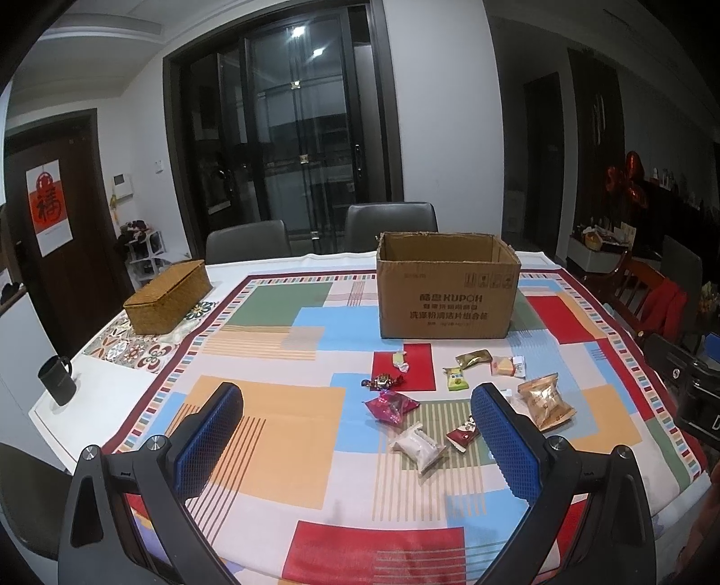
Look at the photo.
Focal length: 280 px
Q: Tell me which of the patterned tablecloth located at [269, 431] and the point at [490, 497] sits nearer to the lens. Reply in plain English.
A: Weighing the patterned tablecloth located at [269, 431] against the point at [490, 497] for camera distance, the nearer is the point at [490, 497].
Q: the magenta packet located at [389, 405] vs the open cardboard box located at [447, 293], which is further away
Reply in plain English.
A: Measured from the camera, the farther of the magenta packet located at [389, 405] and the open cardboard box located at [447, 293] is the open cardboard box.
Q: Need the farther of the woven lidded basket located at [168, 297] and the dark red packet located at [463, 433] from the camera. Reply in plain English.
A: Given the woven lidded basket located at [168, 297] and the dark red packet located at [463, 433], the farther one from the lens is the woven lidded basket.
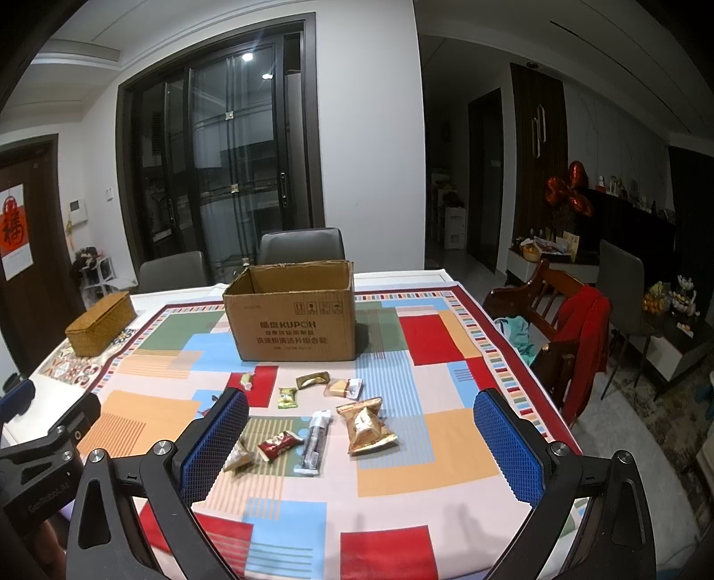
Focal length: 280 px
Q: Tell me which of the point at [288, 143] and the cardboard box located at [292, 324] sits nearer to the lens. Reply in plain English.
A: Weighing the point at [288, 143] against the cardboard box located at [292, 324] for camera distance, the nearer is the cardboard box located at [292, 324].
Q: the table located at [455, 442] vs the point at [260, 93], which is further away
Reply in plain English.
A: Measured from the camera, the farther of the table located at [455, 442] and the point at [260, 93] is the point at [260, 93].
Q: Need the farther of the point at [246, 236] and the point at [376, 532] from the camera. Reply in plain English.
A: Given the point at [246, 236] and the point at [376, 532], the farther one from the lens is the point at [246, 236].
